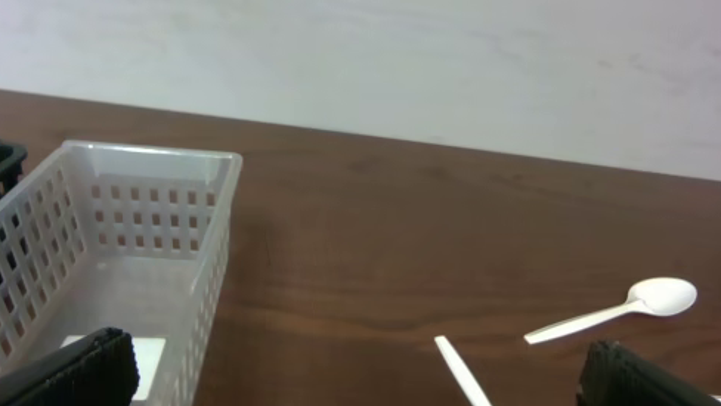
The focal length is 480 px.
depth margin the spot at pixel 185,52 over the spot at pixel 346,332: 24.0 cm.
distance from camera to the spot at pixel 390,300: 36.7 cm.
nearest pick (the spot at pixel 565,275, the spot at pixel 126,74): The spot at pixel 565,275.
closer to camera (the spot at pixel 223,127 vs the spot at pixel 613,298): The spot at pixel 613,298.
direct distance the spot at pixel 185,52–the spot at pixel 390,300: 40.4 cm.
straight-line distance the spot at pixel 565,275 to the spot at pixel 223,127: 42.1 cm.
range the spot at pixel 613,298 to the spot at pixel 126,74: 58.9 cm.
